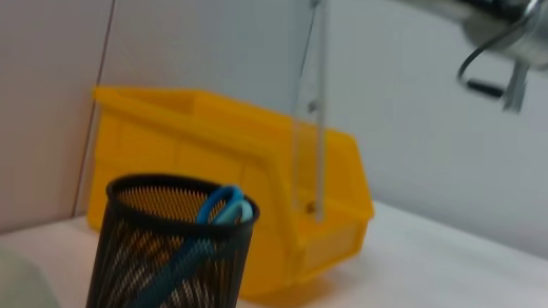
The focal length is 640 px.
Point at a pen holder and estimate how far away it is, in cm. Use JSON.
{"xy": [172, 254], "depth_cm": 31.5}
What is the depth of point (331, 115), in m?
0.907
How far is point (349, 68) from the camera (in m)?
0.897
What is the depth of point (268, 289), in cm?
46.5
